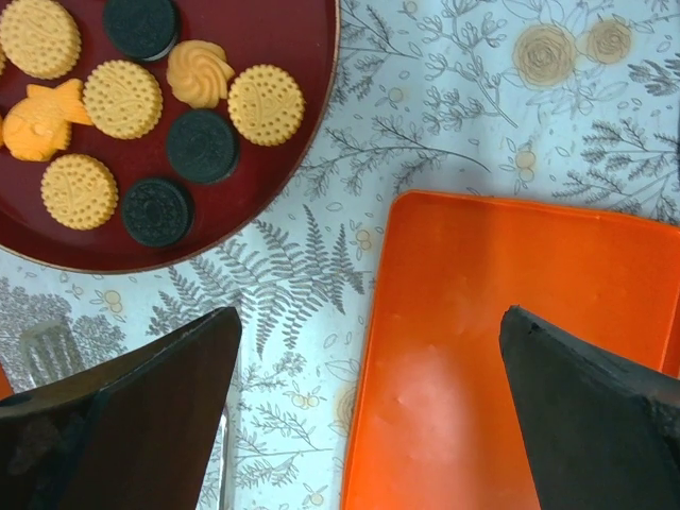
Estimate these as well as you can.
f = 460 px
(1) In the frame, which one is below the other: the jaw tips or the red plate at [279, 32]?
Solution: the jaw tips
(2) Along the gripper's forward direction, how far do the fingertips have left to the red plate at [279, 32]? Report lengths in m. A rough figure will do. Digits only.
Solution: 0.22
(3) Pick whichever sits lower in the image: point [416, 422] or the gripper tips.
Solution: point [416, 422]
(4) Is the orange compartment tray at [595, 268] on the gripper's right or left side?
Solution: right
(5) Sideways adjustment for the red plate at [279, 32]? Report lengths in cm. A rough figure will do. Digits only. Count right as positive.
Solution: -6
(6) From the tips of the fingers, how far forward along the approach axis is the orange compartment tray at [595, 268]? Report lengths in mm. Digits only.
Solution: 109
